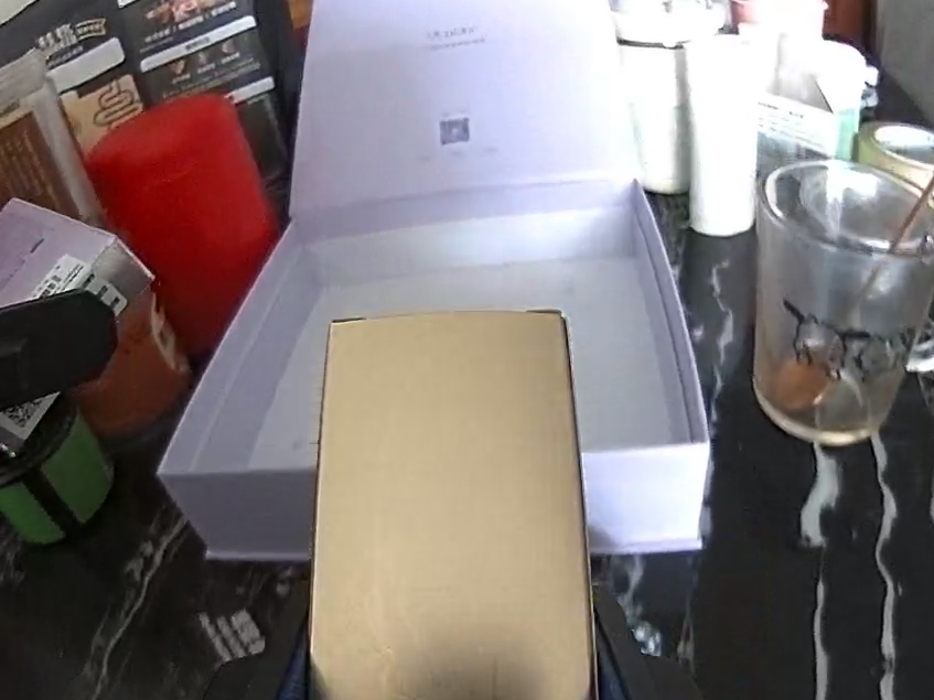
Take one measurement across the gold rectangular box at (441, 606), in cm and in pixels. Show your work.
Actual size ≈ 4.4 cm
Opposite edges: (311, 606), (591, 606)
Size in pixels = 591 − 311 = 280 px
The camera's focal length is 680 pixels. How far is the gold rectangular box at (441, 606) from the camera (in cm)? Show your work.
Distance from the camera = focal length × actual size ÷ size in pixels = 680 × 4.4 ÷ 280 = 10.7 cm
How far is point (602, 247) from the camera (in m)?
0.413
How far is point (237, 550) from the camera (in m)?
0.301
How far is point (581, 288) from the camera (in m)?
0.397
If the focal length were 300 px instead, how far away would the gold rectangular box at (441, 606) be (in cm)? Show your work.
Distance from the camera = focal length × actual size ÷ size in pixels = 300 × 4.4 ÷ 280 = 4.7 cm
